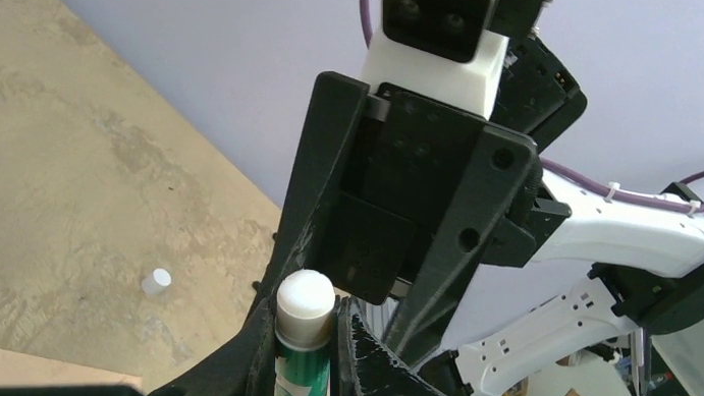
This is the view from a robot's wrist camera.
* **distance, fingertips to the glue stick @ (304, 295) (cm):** 2.3
